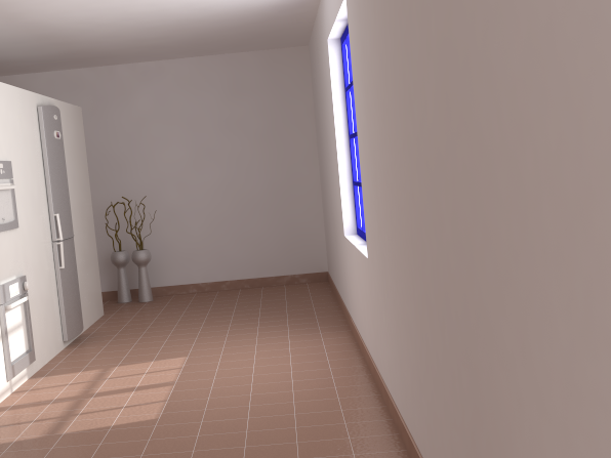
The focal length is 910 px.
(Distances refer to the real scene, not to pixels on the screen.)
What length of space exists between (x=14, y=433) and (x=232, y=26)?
433cm

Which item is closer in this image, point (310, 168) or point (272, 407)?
point (272, 407)

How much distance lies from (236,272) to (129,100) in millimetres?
2148

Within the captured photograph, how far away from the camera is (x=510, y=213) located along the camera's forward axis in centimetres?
185

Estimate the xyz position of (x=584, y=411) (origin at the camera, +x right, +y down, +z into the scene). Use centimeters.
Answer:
(45, 29, 149)

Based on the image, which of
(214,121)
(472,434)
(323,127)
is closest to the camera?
(472,434)

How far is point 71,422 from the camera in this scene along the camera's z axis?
188 inches

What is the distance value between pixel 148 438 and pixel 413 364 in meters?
1.55

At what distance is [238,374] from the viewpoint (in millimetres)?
5619

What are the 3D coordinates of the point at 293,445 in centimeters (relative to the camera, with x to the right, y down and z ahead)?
(-5, 98, 410)

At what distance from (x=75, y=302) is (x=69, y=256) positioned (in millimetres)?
382

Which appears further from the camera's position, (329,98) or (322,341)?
(329,98)

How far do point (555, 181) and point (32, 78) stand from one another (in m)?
8.79

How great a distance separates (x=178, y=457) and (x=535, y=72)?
2934 millimetres

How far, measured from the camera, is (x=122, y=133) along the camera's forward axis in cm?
960

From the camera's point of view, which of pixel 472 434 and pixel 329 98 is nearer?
pixel 472 434

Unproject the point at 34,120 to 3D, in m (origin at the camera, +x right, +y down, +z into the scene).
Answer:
(-2.05, -0.82, 6.78)

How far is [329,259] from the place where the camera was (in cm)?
925

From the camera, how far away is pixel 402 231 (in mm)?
3502

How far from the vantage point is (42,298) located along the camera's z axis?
6.53 metres

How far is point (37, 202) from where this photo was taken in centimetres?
664

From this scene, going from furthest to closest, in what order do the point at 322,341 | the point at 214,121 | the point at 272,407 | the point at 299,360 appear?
1. the point at 214,121
2. the point at 322,341
3. the point at 299,360
4. the point at 272,407

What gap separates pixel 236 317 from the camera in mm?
7858
